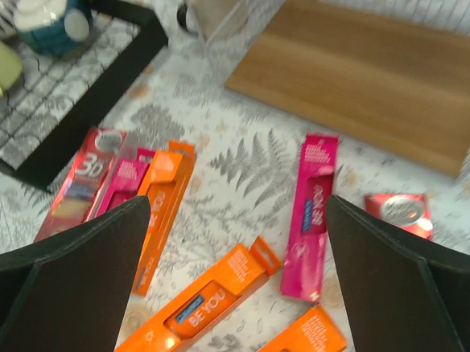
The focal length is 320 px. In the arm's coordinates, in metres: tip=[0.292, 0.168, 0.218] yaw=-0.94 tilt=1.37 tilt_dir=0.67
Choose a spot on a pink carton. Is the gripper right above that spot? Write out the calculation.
Pink carton: at (302, 275)
Going straight down, the gripper lands at: (276, 271)
Gap right in the image: about 0.026 m
Gap up in the image: about -0.009 m
Image right, in the arm's axes = (cos(yaw), sin(yaw)) = (cos(-0.94), sin(-0.94)) = (0.590, -0.808)
Image up, in the arm's axes = (-sin(yaw), cos(yaw)) = (0.808, 0.590)
Move = gap right * image right + gap up * image up = 0.026 * (0.590, -0.808) + (-0.009) * (0.808, 0.590) = (0.008, -0.026) m
Target = tip + move = (0.292, 0.168) + (0.008, -0.026) = (0.300, 0.142) m
Distance to move = sqrt(0.008^2 + (-0.026)^2) = 0.027 m
Lined up (within 0.02 m)? 0.027 >= 0.02, so no
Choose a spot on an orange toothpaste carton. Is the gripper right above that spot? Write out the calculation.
Orange toothpaste carton: at (313, 333)
Going straight down, the gripper lands at: (276, 271)
Gap right in the image: about 0.032 m
Gap up in the image: about -0.055 m
Image right, in the arm's axes = (cos(yaw), sin(yaw)) = (cos(-0.94), sin(-0.94)) = (0.590, -0.808)
Image up, in the arm's axes = (-sin(yaw), cos(yaw)) = (0.808, 0.590)
Move = gap right * image right + gap up * image up = 0.032 * (0.590, -0.808) + (-0.055) * (0.808, 0.590) = (-0.026, -0.058) m
Target = tip + move = (0.292, 0.168) + (-0.026, -0.058) = (0.266, 0.110) m
Distance to move = sqrt((-0.026)^2 + (-0.058)^2) = 0.064 m
Lined up (within 0.02 m)? 0.064 >= 0.02, so no
